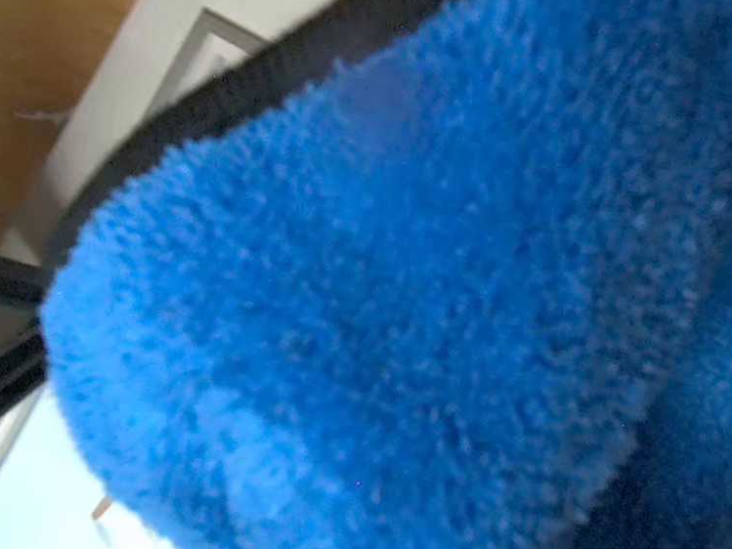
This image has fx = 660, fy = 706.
> Next: point (128,21) or point (454,136), which is closer to the camera?
A. point (128,21)
B. point (454,136)
B
> At what distance from the camera does point (409,304) appear?
A. 0.10 m
B. 0.07 m
B
> Check whether the distance from the camera to point (174,351) exceeds 0.2 m.
A. Yes
B. No
B
> Is point (38,520) located more distant from the camera compared to point (123,310)?
A. No
B. Yes
B
